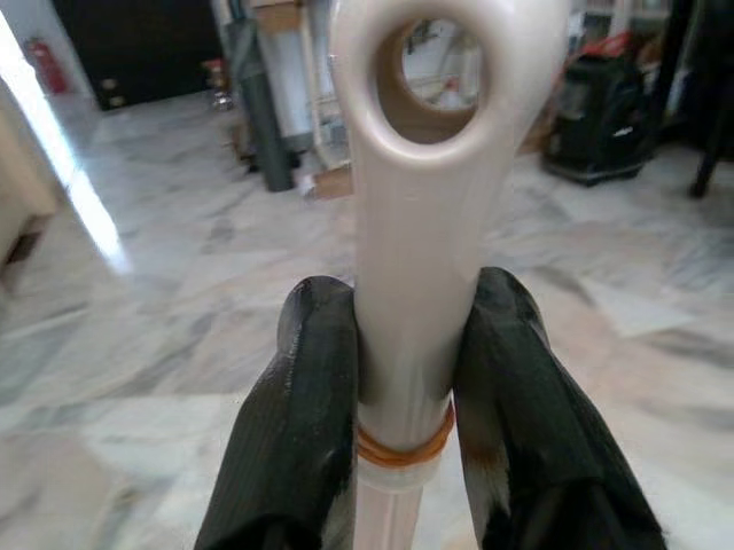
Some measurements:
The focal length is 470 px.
Is the broom handle at [418, 229] less than 3 cm from the camera? Return a boolean. Answer: False
Need depth of the surface at [483, 79] from the camera. Measure in centimeters. Answer: 5.9
Where along the depth axis is the surface at [661, 330], counting from the camera? Measure in centimeters. Answer: 105.4
Say the depth of the surface at [400, 332]. Measure in centimeters. Answer: 7.7
What is the distance between the surface at [395, 67] and the broom handle at [418, 229], measured point to point? Measure in centimeters. Answer: 2.3
Tell me the distance between the surface at [23, 472] and the surface at [486, 167]. Measure in centimeters. Answer: 119.9
Range to the surface at [447, 425]? Measure in centimeters. Answer: 9.8
